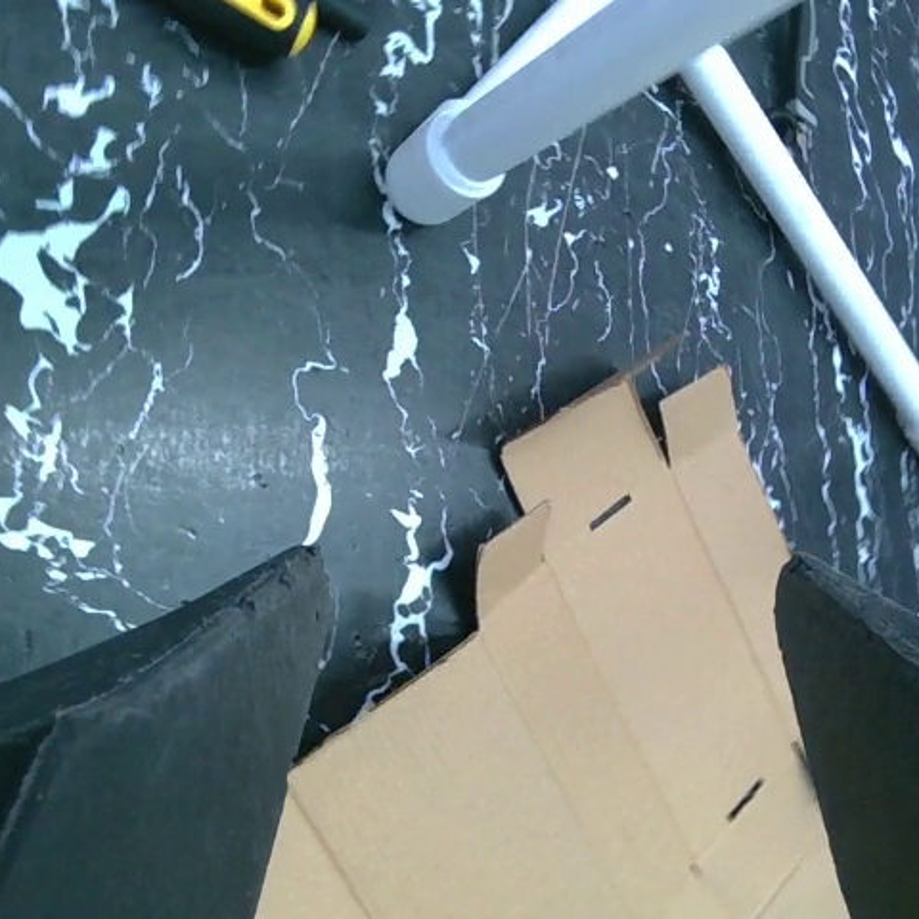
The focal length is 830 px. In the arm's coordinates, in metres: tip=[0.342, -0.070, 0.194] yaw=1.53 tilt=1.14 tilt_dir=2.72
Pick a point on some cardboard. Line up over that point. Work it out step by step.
Cardboard: pixel (567, 784)
Going straight down, the gripper lands at: (230, 565)
Offset right in the image ≈ 0.150 m
Offset up in the image ≈ -0.096 m
Image right, in the arm's axes = (cos(yaw), sin(yaw)) = (cos(1.53), sin(1.53)) = (0.041, 0.999)
Image up, in the arm's axes = (-sin(yaw), cos(yaw)) = (-0.999, 0.041)
Move = offset right × image right + offset up × image up = 0.150 × (0.041, 0.999) + (-0.096) × (-0.999, 0.041) = (0.102, 0.146) m
Goal = tip + move = (0.342, -0.070) + (0.102, 0.146) = (0.444, 0.076) m
Distance to move = √(0.102² + 0.146²) = 0.178 m
Lined up already (within 0.02 m)? 0.178 ≥ 0.02, so no
